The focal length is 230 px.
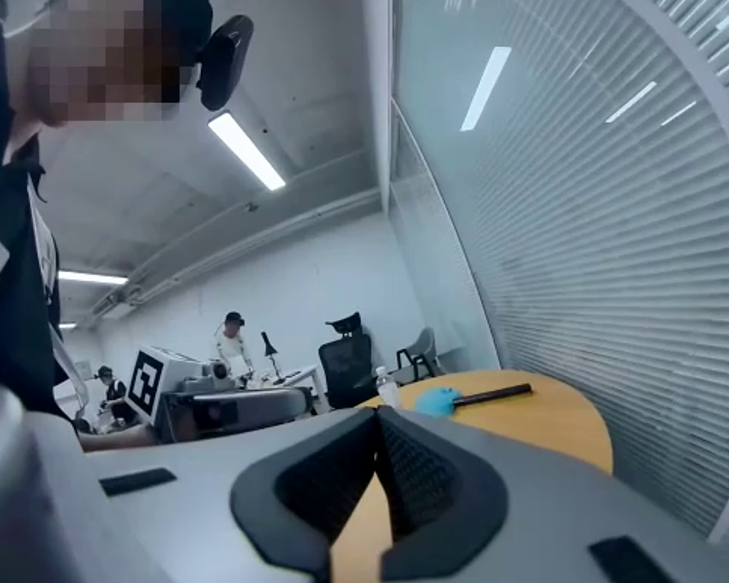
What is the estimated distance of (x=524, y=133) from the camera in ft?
1.456

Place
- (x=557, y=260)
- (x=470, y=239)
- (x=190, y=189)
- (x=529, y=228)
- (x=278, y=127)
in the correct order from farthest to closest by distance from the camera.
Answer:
(x=190, y=189) > (x=278, y=127) > (x=470, y=239) > (x=529, y=228) > (x=557, y=260)

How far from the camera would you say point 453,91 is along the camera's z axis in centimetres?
64.1

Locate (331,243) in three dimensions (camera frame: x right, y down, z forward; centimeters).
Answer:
(-55.6, -79.1, 376.3)

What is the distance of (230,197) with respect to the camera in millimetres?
3409

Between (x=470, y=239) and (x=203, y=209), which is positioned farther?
(x=203, y=209)

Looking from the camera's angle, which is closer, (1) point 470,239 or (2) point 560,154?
(2) point 560,154

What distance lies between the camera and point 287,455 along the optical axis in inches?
2.46

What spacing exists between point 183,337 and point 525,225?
5642 mm

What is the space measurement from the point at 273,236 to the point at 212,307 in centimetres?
192.8

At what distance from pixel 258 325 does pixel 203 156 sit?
2.746 meters

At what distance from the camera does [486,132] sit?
1.926ft

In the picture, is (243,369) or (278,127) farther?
(278,127)

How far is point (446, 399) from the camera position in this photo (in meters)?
0.703

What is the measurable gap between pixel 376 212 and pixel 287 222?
4.727 ft

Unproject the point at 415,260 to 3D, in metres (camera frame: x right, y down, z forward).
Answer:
(0.562, -0.344, 2.459)

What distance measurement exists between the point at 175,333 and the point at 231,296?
5.776 feet

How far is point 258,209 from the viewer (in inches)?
144.81

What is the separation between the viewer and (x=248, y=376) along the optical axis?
2.040 meters

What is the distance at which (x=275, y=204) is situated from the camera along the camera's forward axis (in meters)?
3.662

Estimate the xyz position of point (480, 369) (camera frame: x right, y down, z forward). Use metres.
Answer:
(0.759, 0.512, 1.341)

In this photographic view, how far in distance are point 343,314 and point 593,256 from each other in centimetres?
337.7

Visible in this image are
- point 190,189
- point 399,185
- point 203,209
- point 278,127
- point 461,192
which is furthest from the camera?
point 203,209
